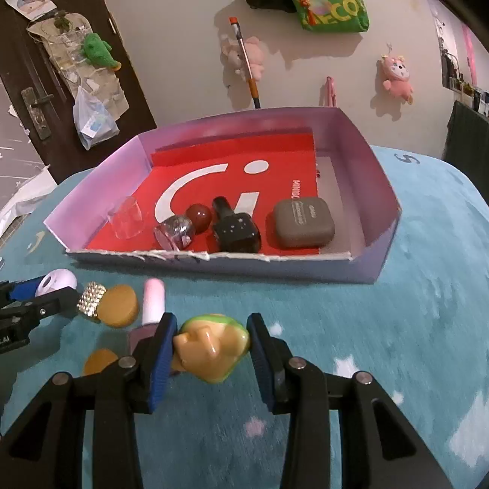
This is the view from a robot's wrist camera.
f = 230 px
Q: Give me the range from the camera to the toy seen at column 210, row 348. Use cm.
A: 9.5 cm
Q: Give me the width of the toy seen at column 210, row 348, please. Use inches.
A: 1.2 in
